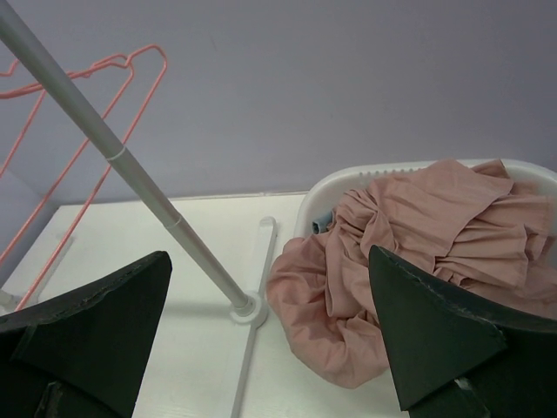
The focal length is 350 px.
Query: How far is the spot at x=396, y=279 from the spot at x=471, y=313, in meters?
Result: about 0.037 meters
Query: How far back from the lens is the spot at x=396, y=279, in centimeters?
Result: about 11.3 centimeters
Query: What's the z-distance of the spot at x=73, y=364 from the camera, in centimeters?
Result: about 8.0 centimeters
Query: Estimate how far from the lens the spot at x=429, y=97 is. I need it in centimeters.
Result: about 50.9 centimeters
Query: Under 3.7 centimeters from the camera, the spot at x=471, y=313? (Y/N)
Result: N
